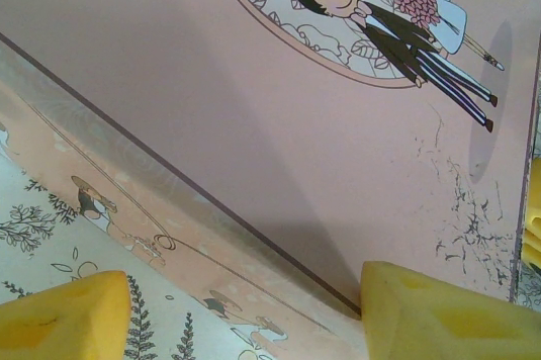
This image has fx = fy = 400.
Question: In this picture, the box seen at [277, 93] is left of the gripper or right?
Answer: right

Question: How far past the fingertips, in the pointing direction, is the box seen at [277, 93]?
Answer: around 3.8cm

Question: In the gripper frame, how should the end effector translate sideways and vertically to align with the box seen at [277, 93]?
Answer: 1.0cm right, 3.6cm up

